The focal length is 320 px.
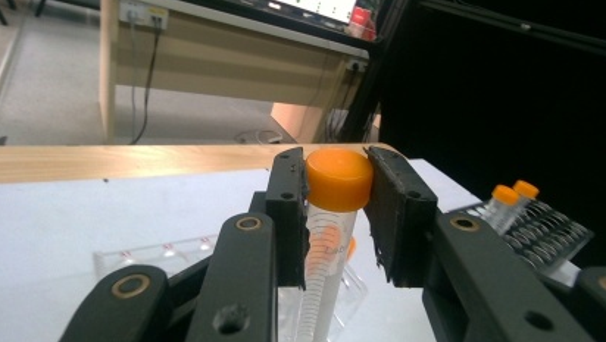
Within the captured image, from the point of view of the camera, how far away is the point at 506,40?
1071 millimetres

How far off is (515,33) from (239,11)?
104.5 cm

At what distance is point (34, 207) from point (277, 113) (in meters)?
2.210

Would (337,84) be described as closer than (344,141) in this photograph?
No

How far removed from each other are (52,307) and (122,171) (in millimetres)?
198

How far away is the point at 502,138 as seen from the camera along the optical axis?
1.100 m

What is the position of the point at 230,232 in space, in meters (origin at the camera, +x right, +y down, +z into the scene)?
(-0.016, 0.013, 0.069)

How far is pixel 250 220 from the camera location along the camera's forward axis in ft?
0.243

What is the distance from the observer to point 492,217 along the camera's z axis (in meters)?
0.331

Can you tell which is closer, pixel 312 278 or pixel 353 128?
pixel 312 278

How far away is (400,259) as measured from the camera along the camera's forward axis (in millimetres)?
82

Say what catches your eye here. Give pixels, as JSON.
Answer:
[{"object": "orange-capped clear tube", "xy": [336, 182]}]

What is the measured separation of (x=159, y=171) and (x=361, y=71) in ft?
5.508

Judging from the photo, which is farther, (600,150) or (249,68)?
(249,68)

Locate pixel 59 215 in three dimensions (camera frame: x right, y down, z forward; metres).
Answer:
(-0.215, 0.039, 0.279)

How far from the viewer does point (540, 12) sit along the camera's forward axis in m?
1.000

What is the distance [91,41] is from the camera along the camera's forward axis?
2.726 m

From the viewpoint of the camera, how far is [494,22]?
1.072 metres
